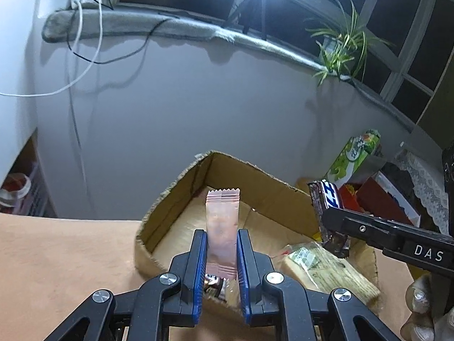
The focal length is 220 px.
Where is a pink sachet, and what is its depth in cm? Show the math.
Position in the image: (221, 224)
Edge pixels: (220, 277), (222, 189)
Apparent size = sqrt((222 - 220)^2 + (277 - 189)^2) = 88 px
Physical size: about 4.8 cm
Depth = focal length * physical size / apparent size = 220 * 4.8 / 88 = 12.0 cm
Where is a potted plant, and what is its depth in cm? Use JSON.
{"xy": [343, 45], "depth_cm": 47.8}
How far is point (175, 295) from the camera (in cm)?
7.3
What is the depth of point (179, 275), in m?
0.082
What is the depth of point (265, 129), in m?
0.672
